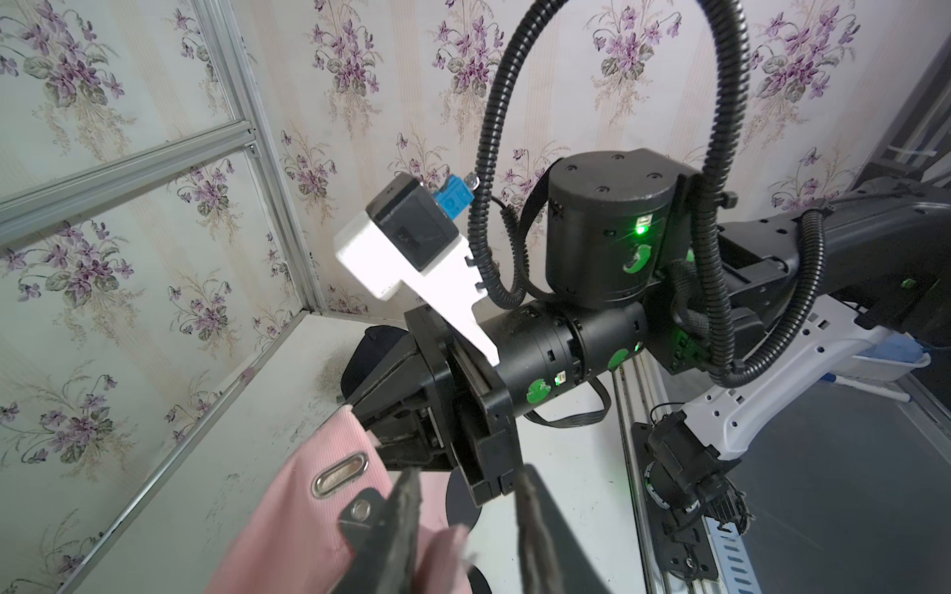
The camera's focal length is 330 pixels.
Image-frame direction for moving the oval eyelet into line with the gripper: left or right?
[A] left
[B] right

B

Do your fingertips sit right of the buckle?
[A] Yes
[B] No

A

